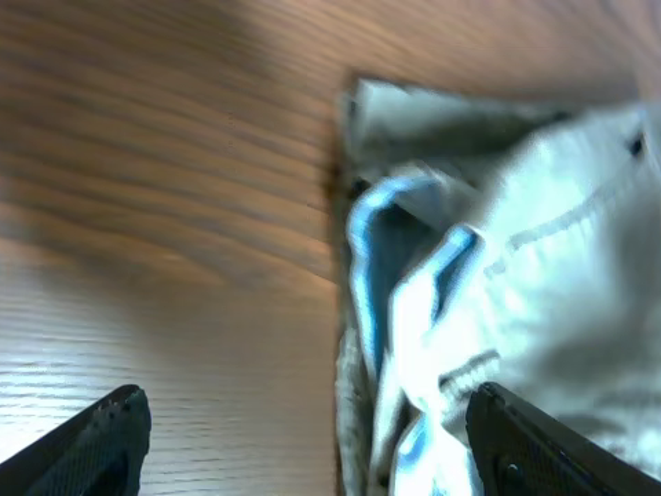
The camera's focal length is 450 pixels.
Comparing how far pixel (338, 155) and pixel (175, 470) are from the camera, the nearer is pixel (175, 470).
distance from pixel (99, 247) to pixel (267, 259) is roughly 7.1 centimeters
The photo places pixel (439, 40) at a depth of 25.1 centimeters.
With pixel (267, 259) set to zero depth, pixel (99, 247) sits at -3.5 centimeters.
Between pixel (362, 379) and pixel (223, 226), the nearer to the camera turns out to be pixel (223, 226).
